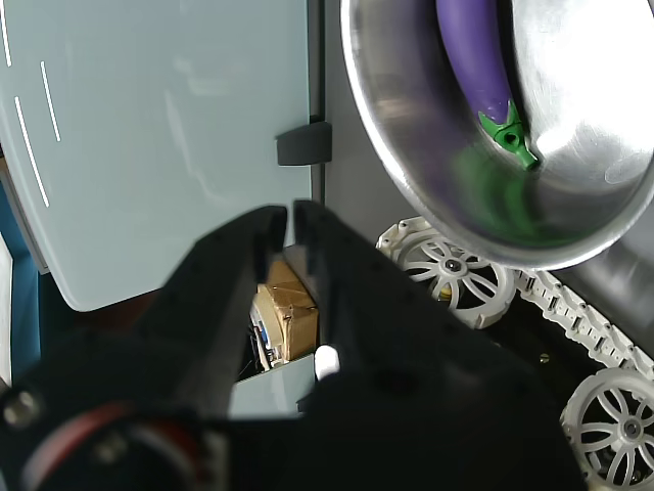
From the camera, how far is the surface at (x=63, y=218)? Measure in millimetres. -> Approximately 446 millimetres.
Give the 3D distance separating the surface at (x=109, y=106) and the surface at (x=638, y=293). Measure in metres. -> Approximately 0.503 metres.
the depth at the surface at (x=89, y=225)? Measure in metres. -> Approximately 0.468 metres.
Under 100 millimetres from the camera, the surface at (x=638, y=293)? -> No.
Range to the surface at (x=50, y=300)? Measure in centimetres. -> Approximately 471.8 centimetres.
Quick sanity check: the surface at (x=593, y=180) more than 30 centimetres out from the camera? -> No.
